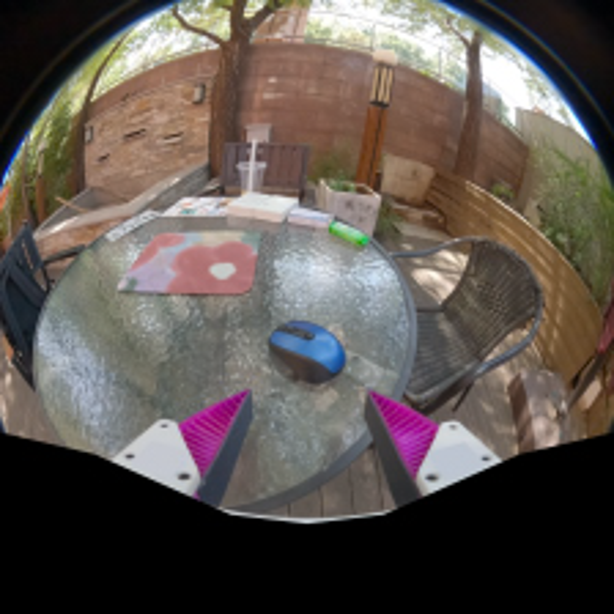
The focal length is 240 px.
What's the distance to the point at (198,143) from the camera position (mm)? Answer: 2373
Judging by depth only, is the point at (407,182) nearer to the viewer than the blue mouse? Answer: No
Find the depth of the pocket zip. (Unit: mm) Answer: No pocket zip in view
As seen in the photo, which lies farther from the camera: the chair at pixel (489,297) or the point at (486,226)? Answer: point at (486,226)
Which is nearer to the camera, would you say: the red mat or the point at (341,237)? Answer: red mat
